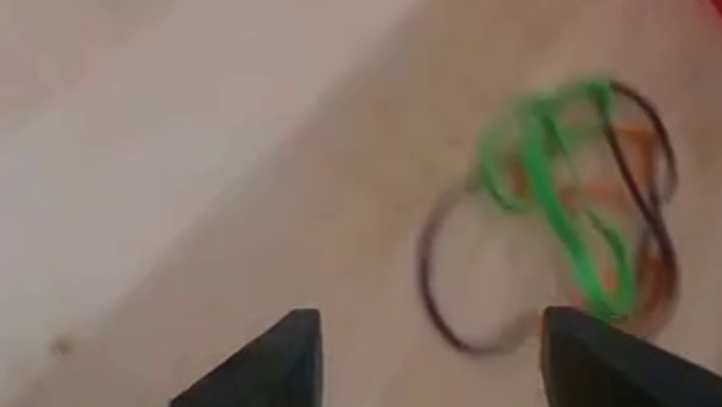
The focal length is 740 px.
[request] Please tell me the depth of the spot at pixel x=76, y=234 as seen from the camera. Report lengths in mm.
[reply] Roughly 178 millimeters from the viewpoint.
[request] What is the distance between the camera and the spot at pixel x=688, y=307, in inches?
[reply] That's 11.7 inches.
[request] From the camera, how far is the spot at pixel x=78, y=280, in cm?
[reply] 17.6 centimeters.
